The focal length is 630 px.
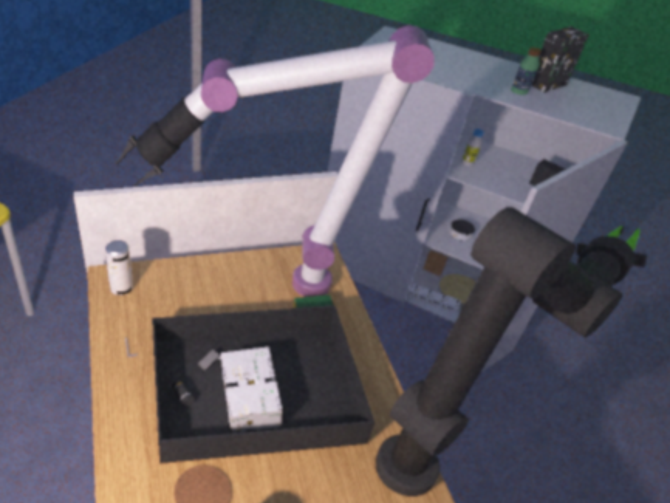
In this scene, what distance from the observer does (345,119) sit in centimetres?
210.8

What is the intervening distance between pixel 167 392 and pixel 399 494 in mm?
485

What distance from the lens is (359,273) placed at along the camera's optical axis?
8.052 feet

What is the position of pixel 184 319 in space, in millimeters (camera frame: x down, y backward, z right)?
(145, -1301, -318)

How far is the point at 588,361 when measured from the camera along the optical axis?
7.759 ft

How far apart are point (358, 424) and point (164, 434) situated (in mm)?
367

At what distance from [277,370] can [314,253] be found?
0.276m

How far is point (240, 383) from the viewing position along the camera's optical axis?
3.952 feet

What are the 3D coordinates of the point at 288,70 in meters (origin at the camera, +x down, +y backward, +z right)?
(-0.330, -1.170, -0.088)

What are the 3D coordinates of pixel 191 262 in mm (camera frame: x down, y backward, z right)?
(27, -1530, -357)

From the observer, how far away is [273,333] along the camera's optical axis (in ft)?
4.579

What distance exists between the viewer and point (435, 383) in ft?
3.332

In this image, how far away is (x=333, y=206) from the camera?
1.352 meters

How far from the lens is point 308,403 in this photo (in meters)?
1.272

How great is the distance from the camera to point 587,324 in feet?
3.383
